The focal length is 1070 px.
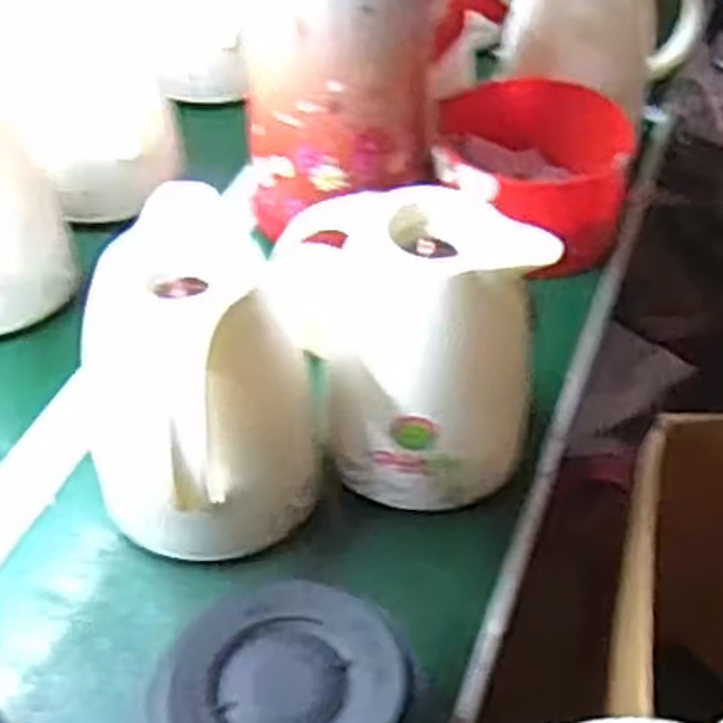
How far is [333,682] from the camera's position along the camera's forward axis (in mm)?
558

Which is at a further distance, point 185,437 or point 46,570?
point 46,570

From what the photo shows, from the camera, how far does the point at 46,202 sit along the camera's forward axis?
848 millimetres

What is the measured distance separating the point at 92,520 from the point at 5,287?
0.657 feet

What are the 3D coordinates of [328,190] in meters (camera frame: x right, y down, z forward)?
(-0.027, -0.141, 0.898)

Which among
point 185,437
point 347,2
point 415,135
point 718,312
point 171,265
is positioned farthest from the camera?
point 718,312

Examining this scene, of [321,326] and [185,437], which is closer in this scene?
[185,437]

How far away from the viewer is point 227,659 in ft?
1.856

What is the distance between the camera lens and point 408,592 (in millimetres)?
701

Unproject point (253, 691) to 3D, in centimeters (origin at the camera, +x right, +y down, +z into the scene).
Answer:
(-5.6, 17.1, 55.2)

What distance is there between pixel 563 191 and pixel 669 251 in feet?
2.740

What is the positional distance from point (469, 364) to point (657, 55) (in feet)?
1.740

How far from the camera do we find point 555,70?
0.995 m

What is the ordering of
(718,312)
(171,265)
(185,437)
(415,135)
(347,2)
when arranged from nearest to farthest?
(185,437), (171,265), (347,2), (415,135), (718,312)

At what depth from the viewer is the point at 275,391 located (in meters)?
0.643

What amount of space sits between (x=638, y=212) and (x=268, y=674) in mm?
637

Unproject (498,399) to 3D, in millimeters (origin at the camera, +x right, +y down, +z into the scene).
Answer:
(92, 26, 710)

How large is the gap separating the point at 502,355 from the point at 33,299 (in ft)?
1.256

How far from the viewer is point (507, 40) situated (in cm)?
103.5

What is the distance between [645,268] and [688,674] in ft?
2.774

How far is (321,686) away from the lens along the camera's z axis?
55.7 centimetres

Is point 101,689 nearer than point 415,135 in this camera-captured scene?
Yes

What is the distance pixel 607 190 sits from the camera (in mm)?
924
